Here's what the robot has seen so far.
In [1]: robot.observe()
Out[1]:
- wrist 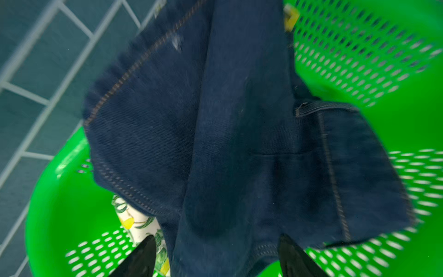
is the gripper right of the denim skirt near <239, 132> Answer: no
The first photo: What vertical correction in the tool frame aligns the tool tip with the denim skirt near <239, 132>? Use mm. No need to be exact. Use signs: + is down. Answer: -47
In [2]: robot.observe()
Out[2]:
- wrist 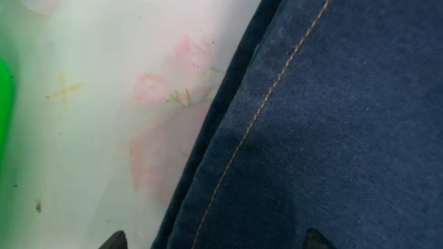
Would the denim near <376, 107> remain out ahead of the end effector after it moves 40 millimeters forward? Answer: no
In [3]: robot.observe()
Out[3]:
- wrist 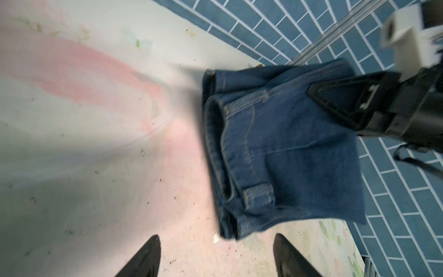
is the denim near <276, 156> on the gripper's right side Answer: yes
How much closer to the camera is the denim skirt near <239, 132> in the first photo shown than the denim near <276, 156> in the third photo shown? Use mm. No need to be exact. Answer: 111
